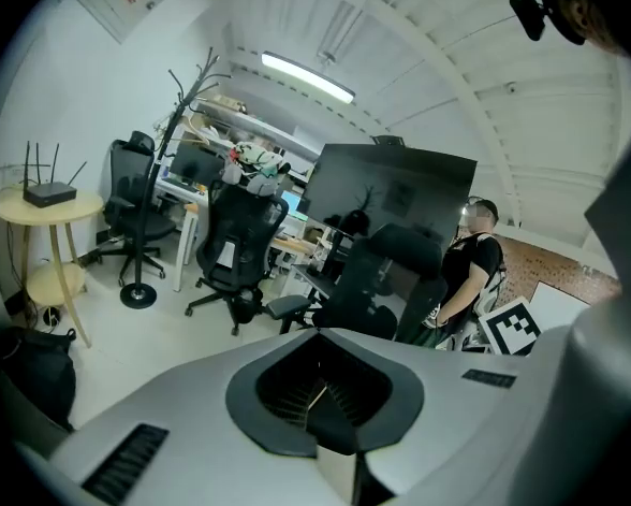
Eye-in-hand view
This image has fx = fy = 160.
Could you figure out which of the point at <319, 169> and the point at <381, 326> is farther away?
point at <319, 169>
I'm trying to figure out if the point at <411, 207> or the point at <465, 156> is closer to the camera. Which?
point at <411, 207>
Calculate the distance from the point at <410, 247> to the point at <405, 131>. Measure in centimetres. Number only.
264.8
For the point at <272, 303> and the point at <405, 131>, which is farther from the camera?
point at <405, 131>
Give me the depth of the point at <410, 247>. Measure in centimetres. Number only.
67.8
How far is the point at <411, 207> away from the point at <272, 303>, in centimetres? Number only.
87.3
